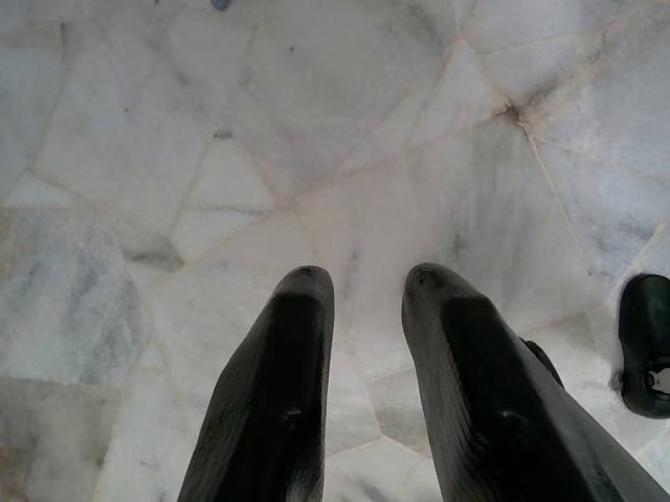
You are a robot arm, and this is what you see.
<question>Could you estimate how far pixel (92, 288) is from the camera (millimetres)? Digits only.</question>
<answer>795</answer>
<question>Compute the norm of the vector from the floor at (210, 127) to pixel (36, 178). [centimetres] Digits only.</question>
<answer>39.9</answer>
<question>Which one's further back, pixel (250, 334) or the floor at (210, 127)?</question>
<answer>floor at (210, 127)</answer>
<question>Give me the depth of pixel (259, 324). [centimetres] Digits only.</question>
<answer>7.2</answer>
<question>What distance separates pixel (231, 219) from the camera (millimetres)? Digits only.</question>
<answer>731</answer>
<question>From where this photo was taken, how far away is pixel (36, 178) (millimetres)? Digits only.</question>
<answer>843</answer>
